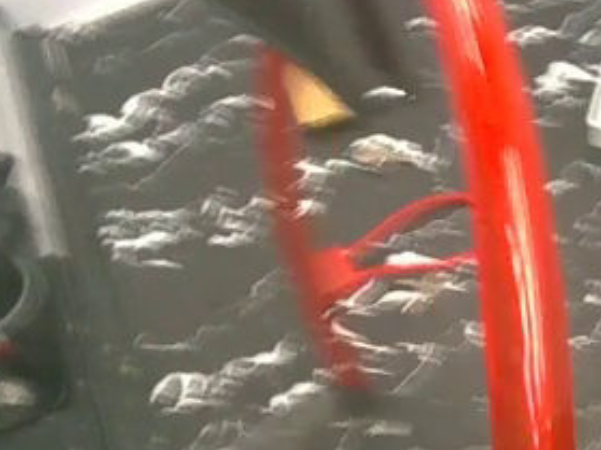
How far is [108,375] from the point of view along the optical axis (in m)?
0.65

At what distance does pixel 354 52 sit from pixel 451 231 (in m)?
0.39

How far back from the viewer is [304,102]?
2.375ft

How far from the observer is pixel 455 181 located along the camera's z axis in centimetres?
66.3

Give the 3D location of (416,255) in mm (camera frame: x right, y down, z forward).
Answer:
(80, 21, 636)

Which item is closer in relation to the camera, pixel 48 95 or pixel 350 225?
pixel 350 225

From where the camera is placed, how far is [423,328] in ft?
1.97

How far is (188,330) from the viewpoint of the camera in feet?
2.13

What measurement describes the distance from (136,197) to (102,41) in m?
0.18

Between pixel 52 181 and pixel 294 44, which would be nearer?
pixel 294 44

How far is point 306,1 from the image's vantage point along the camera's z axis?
25.3 cm

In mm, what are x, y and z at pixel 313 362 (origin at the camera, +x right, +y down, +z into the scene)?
(10, 89, 609)

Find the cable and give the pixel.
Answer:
[511, 197]

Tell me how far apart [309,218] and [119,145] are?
0.18m

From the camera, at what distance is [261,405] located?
0.60 metres

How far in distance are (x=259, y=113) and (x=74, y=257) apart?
0.17m

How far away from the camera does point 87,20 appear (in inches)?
33.95

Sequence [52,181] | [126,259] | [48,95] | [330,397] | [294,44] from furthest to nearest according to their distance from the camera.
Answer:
1. [48,95]
2. [52,181]
3. [126,259]
4. [330,397]
5. [294,44]
